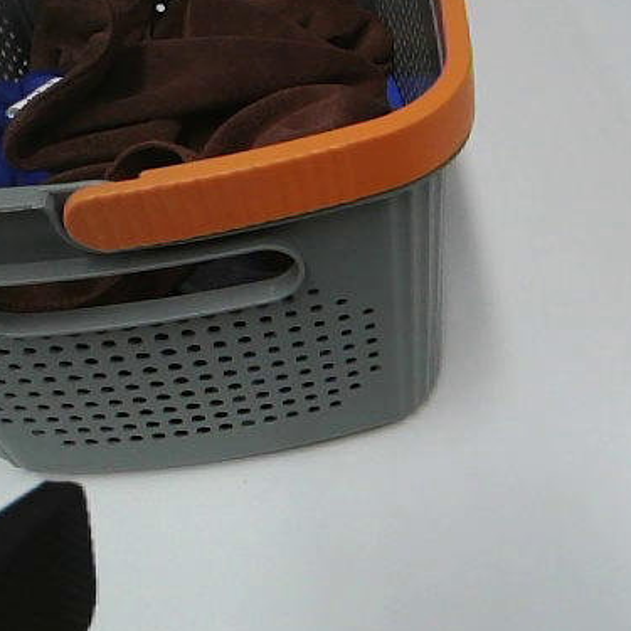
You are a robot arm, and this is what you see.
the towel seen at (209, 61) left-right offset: Left by 8.3 centimeters.
